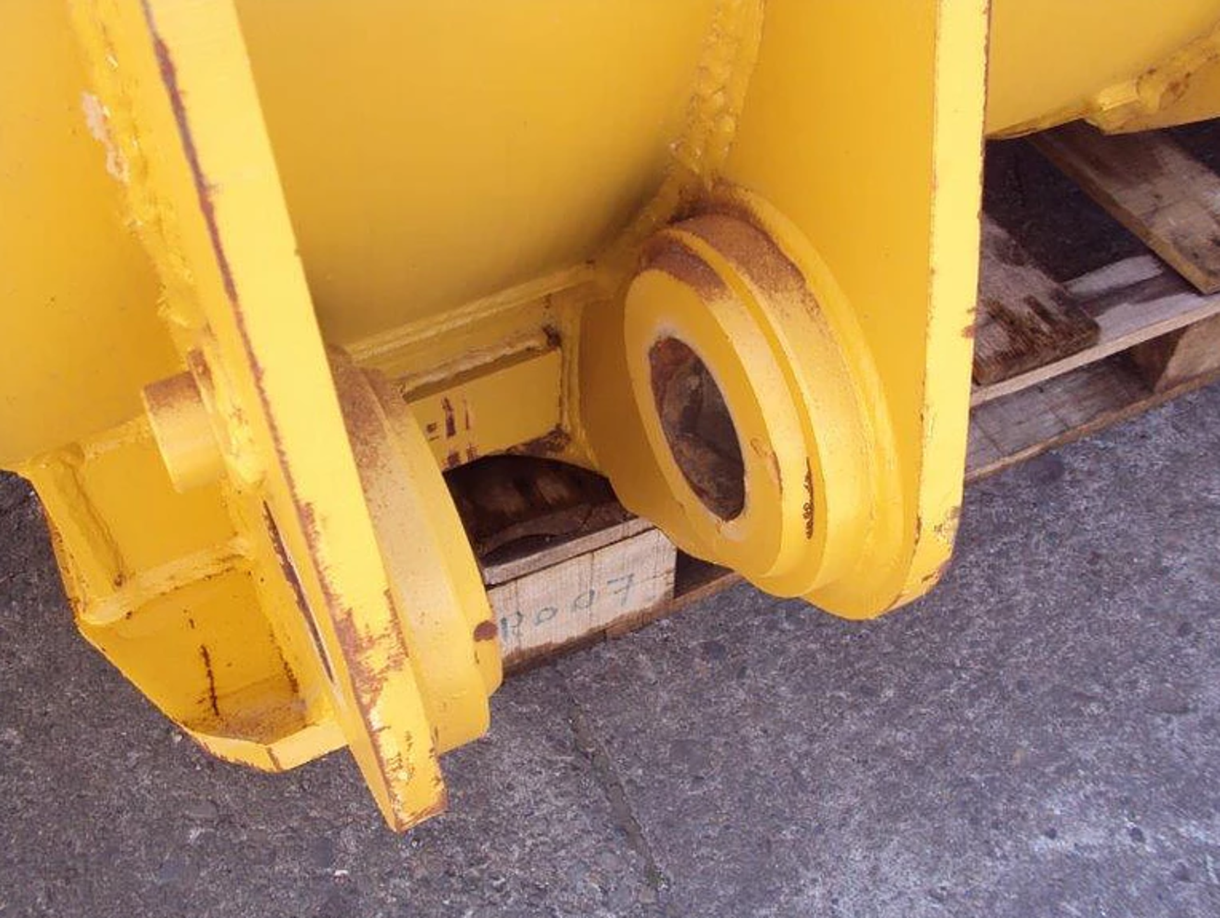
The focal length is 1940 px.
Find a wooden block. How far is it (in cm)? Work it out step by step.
Position in the image: (582, 595)
Edges: (502, 629), (675, 554)
Size in the image = √((675 - 502)² + (629 - 554)²) = 189 px
Actual size ≈ 13.1 cm
Distance = focal length × actual size / size in the image = 1940 × 13.1 / 189 = 134.5 cm
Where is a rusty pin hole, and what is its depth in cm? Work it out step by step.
Position in the image: (697, 425)
Edges: (663, 338), (731, 518)
Size in the image = √((731 - 663)² + (518 - 338)²) = 192 px
Actual size ≈ 11.3 cm
Distance = focal length × actual size / size in the image = 1940 × 11.3 / 192 = 114.2 cm
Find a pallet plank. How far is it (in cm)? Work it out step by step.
Position in the image: (1022, 312)
Edges: (990, 217), (1038, 366)
Size in the image = √((1038 - 990)² + (366 - 217)²) = 157 px
Actual size ≈ 10.9 cm
Distance = focal length × actual size / size in the image = 1940 × 10.9 / 157 = 134.7 cm
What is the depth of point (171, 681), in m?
1.153
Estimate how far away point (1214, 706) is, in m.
1.407
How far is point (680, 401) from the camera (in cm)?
113.0
